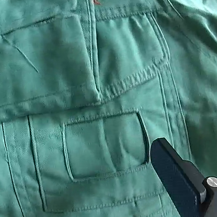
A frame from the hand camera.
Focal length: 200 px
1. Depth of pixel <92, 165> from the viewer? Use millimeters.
approximately 135 millimeters
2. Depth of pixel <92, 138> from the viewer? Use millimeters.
approximately 137 millimeters
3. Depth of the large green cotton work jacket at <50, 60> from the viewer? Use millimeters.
approximately 134 millimeters
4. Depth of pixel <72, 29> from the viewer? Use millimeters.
approximately 140 millimeters
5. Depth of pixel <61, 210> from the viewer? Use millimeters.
approximately 126 millimeters
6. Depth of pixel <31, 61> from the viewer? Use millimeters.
approximately 131 millimeters
